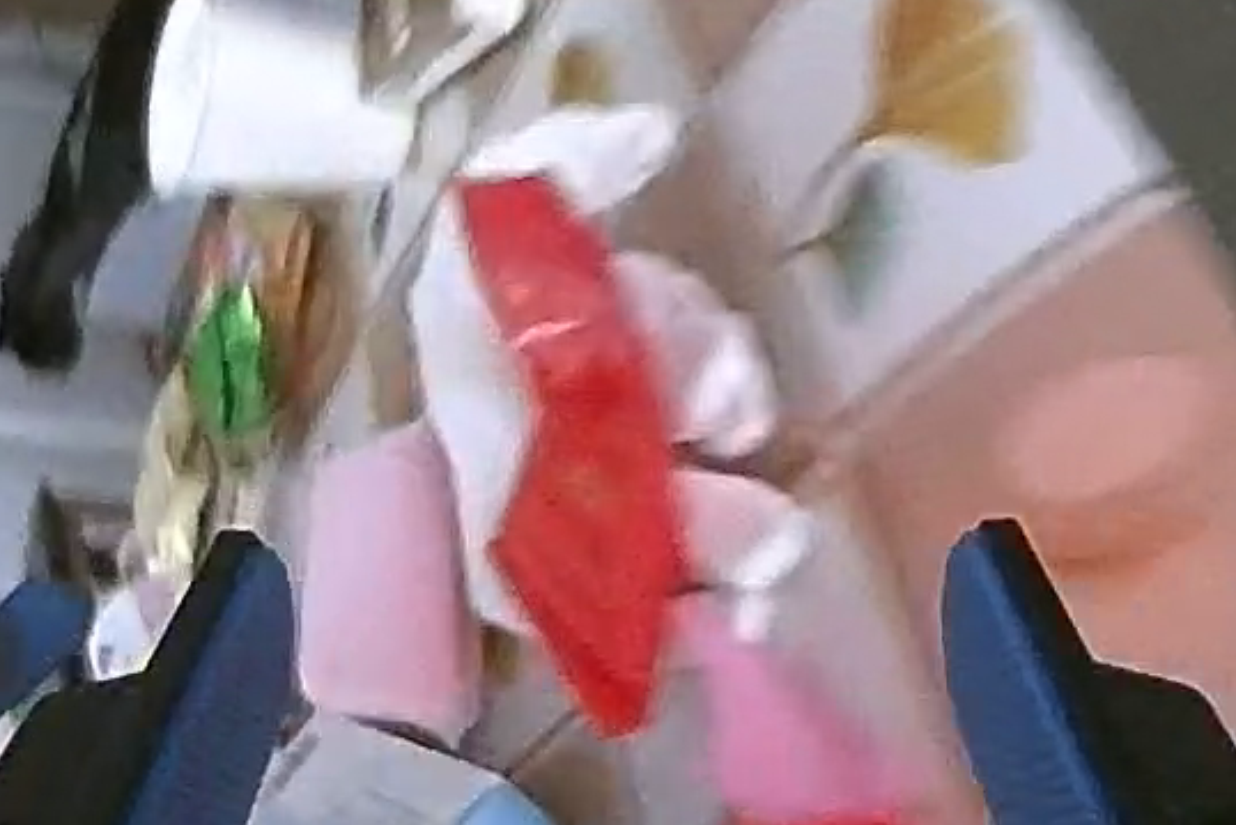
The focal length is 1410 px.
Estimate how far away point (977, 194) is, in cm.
24.1
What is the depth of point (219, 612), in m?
0.102
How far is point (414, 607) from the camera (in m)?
0.360
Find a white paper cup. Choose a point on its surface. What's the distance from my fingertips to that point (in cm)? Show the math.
Where the fingertips would meet: pixel (626, 600), depth ~ 12.9 cm
White paper cup: pixel (253, 102), depth ~ 45.8 cm
Forward = object depth - fingertip depth = 45.8 - 12.9 = 32.9 cm
Right of the fingertips ~ -12.1 cm
Down from the fingertips ~ -7.3 cm
Straight-line distance = sqrt(forward**2 + right**2 + down**2) = sqrt(32.9**2 + (-12.1)**2 + (-7.3)**2) = 35.8 cm
